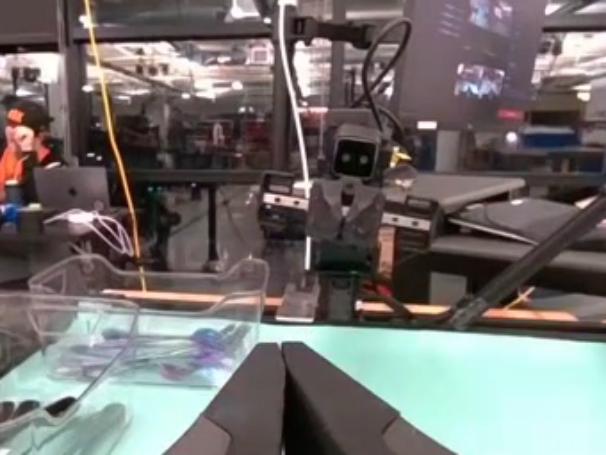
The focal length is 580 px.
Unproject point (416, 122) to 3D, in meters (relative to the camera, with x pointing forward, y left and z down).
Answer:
(1.185, -0.215, -0.203)

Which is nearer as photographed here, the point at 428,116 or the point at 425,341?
the point at 425,341

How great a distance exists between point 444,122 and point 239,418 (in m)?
1.26

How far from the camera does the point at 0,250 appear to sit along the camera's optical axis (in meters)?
2.34

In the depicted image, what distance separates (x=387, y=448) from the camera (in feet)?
0.22

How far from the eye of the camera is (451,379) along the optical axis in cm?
63.3

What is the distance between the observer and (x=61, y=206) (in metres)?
2.35

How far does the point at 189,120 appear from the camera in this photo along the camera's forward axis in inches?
142.68

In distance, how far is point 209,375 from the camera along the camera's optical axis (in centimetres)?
60.8

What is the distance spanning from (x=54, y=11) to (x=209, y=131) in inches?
45.39

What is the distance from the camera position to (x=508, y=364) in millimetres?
680

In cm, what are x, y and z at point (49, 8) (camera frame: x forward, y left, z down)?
(332.1, 150.7, -130.3)

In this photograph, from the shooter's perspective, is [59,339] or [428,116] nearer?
[59,339]

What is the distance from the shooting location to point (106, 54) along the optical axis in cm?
352.0

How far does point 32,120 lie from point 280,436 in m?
2.98

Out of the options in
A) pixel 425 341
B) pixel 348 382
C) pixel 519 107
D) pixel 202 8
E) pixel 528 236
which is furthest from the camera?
pixel 202 8

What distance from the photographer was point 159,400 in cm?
54.9

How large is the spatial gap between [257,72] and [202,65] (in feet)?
1.13

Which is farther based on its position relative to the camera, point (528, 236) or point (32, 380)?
point (528, 236)

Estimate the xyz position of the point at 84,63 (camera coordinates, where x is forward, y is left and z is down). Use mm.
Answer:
(3456, 1343, -1009)

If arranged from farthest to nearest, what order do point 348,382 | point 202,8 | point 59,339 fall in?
point 202,8
point 59,339
point 348,382

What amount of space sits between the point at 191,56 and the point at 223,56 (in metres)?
0.20

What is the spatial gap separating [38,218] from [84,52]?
169.4 centimetres
